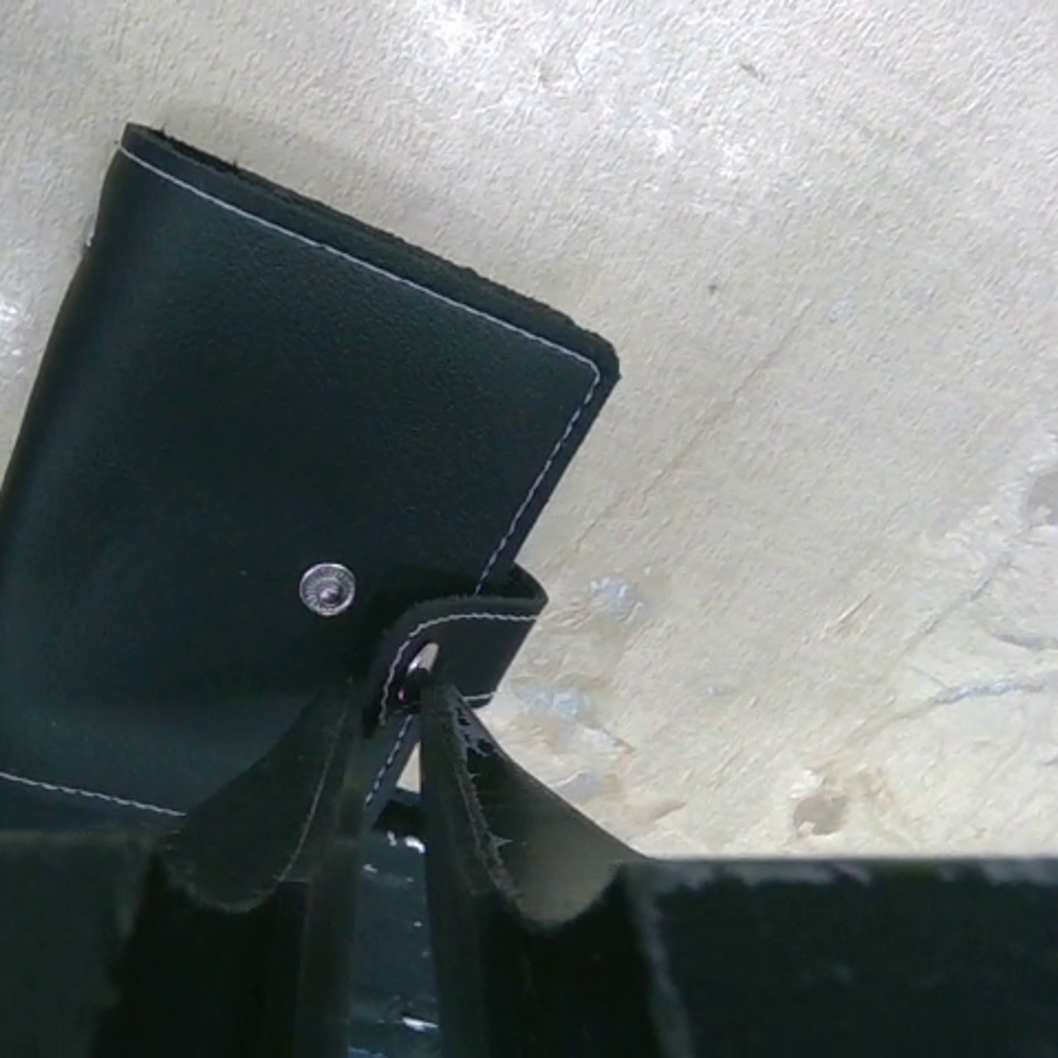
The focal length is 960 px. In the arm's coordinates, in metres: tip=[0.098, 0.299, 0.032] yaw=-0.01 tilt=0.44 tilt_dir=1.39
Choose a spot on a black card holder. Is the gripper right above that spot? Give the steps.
Black card holder: at (314, 402)
Where the gripper would land: (390, 692)
Error right in the image ≈ -0.011 m
Error up in the image ≈ 0.047 m
Image right, in the arm's axes = (cos(yaw), sin(yaw)) = (cos(-0.01), sin(-0.01)) = (1.000, -0.010)
Image up, in the arm's axes = (-sin(yaw), cos(yaw)) = (0.010, 1.000)
Move = error right · image right + error up · image up = -0.011 · (1.000, -0.010) + 0.047 · (0.010, 1.000) = (-0.011, 0.047) m
Target = tip + move = (0.098, 0.299) + (-0.011, 0.047) = (0.087, 0.346) m
Distance to move = √((-0.011)² + 0.047²) = 0.048 m
Lined up (within 0.02 m)? 0.048 ≥ 0.02, so no
